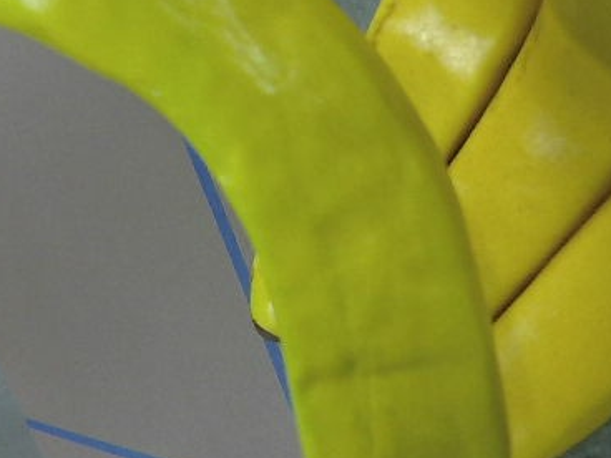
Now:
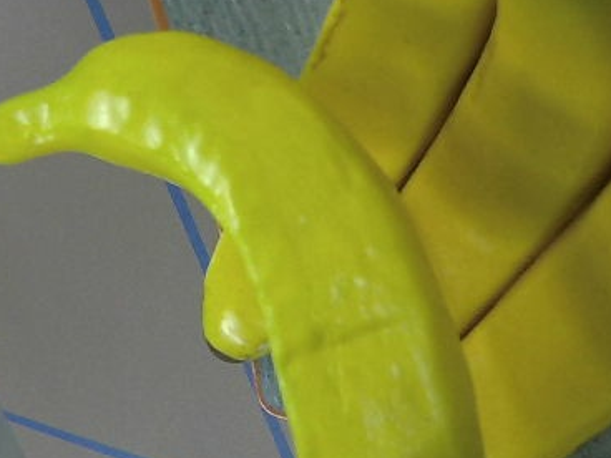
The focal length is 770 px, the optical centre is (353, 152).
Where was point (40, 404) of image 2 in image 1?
[64, 411]
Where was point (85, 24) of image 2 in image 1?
hidden
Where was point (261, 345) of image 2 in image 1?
hidden
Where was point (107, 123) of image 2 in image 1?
moved
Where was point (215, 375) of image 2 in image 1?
[243, 376]
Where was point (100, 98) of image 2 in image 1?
moved
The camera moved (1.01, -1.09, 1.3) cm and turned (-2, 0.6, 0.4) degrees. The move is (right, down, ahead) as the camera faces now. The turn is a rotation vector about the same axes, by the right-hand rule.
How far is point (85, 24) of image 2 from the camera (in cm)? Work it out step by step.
In image 1: hidden, so can't triangulate
Depth by eye ≈ 35.6 cm
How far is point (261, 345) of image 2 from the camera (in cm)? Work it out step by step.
In image 1: hidden, so can't triangulate
Depth by eye ≈ 21.6 cm
